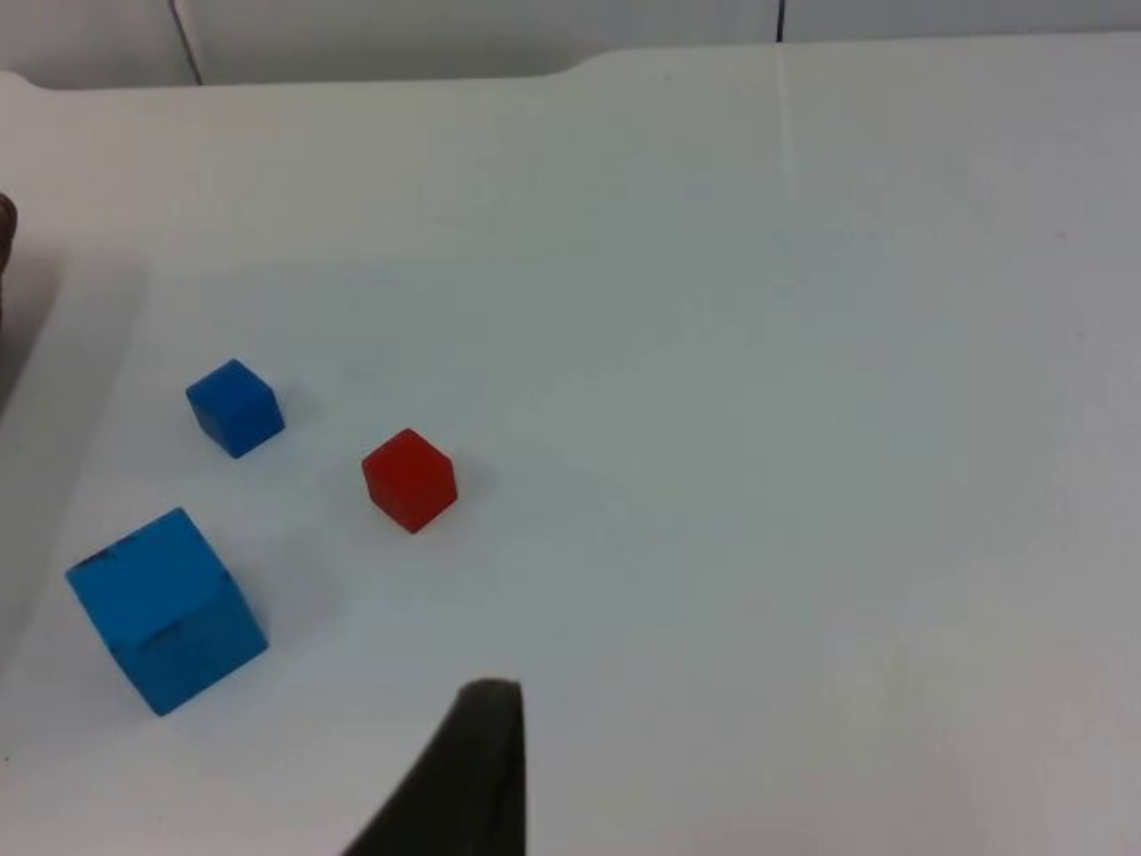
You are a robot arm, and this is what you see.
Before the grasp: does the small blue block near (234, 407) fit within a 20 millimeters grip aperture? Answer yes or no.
No.
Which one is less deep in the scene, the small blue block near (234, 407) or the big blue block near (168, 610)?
The big blue block.
